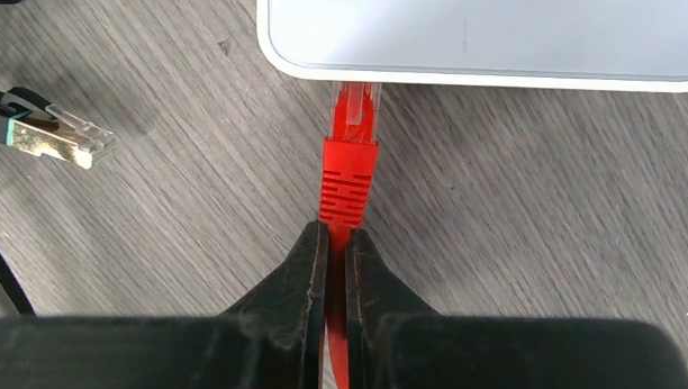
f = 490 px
depth of pixel (126, 162) (mm) = 148
distance from camera to pixel (355, 18) (mm) = 105
pixel (496, 45) distance from lens (mm) = 106
pixel (81, 46) camera depth (mm) = 136
pixel (316, 245) / pixel (496, 45) distance (mm) = 63
true distance pixel (443, 16) to pixel (54, 198) (mm) = 129
distance camera to pixel (443, 16) (mm) = 105
